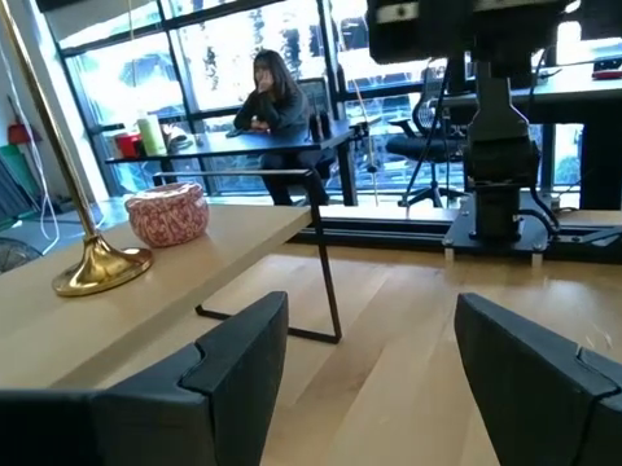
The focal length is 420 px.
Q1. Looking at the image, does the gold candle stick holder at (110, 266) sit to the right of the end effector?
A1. no

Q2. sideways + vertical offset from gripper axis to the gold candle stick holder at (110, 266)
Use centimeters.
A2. It's 16.8 centimeters left and 6.5 centimeters down in the gripper's frame.

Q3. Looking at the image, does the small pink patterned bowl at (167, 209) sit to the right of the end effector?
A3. no

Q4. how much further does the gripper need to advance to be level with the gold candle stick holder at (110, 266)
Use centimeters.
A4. It's 17.5 centimeters.

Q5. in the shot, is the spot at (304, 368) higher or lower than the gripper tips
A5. The spot at (304, 368) is lower in the shot.

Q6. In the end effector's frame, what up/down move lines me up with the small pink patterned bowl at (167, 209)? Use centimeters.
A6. Go 3.7 centimeters down.

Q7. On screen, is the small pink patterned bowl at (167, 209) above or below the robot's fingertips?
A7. In the picture, the small pink patterned bowl at (167, 209) is above the robot's fingertips.

